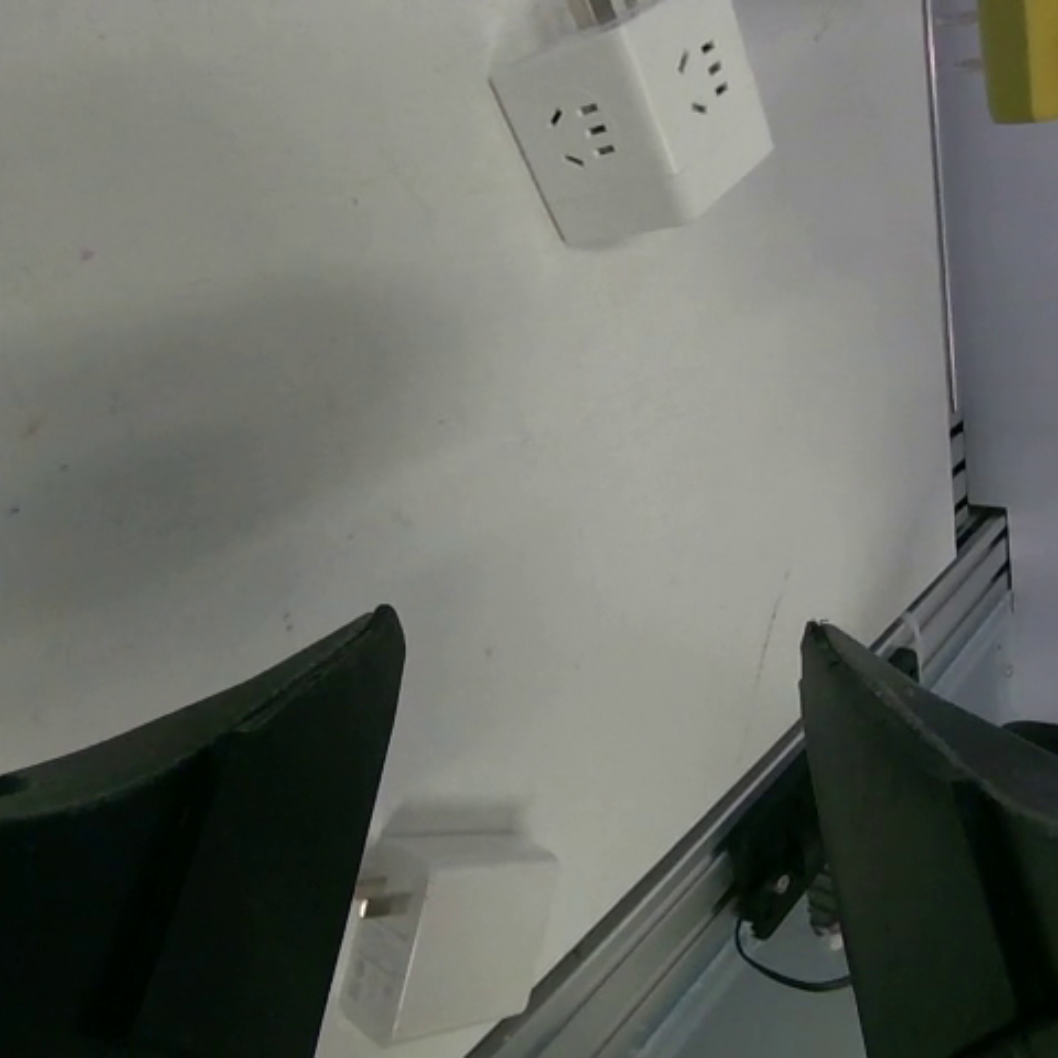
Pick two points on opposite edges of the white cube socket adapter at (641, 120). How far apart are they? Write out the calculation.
Actual size ≈ 7.7 cm
Opposite edges: (532, 170), (750, 72)
Size in pixels = √((750 − 532)² + (170 − 72)²) = 239 px
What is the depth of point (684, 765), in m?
0.393
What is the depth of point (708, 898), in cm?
41.4
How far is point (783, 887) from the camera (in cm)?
44.0
